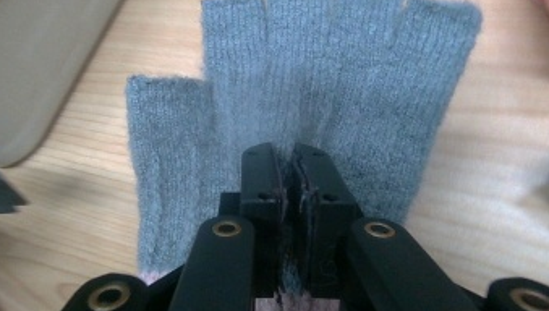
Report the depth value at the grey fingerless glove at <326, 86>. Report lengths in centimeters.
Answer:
Roughly 11.0 centimeters.
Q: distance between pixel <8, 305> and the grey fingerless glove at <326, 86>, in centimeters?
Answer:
Roughly 18.5 centimeters.
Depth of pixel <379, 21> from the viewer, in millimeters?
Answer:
Roughly 107 millimeters.
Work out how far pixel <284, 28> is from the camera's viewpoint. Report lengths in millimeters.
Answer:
Roughly 111 millimeters.
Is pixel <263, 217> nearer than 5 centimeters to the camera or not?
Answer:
No.
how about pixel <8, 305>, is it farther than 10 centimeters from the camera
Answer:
Yes.
